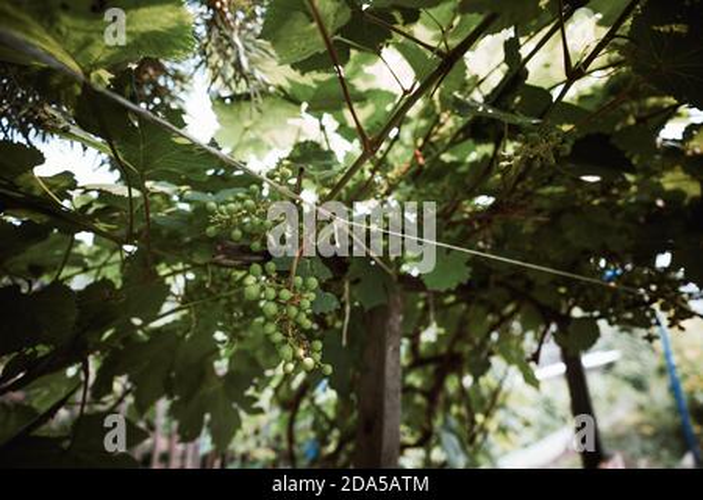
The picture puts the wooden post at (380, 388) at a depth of 1165 mm.
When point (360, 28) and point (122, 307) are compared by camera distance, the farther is point (122, 307).
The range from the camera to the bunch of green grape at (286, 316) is 720 mm.
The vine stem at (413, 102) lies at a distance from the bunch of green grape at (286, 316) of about 303 mm.
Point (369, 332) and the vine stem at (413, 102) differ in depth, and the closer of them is the vine stem at (413, 102).
